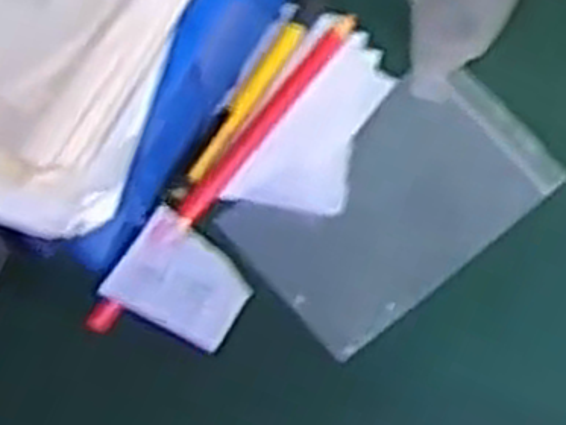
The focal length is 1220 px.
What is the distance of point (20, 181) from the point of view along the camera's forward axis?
41.4cm

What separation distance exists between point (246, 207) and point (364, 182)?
0.163ft

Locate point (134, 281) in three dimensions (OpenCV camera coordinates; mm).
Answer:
(-58, 27, 491)

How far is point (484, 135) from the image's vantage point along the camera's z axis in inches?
19.96

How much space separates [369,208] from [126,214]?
0.097 metres

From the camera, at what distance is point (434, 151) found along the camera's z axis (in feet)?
1.673

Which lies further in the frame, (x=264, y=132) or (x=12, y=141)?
(x=264, y=132)

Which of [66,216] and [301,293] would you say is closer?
[66,216]

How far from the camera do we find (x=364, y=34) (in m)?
0.531

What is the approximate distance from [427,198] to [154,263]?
4.48 inches

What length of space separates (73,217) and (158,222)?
9.1 cm

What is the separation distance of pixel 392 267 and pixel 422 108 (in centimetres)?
7.1

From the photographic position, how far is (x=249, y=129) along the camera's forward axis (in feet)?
1.689

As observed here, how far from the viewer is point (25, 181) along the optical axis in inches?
16.32

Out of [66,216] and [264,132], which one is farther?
[264,132]

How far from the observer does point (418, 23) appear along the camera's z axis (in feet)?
1.685

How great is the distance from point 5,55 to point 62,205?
0.057 metres

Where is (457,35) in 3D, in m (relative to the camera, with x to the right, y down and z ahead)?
(0.073, -0.074, 0.506)

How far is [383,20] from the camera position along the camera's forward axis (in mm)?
526

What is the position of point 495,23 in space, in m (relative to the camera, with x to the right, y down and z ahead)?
(0.088, -0.078, 0.498)

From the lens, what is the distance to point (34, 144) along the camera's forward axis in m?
0.413
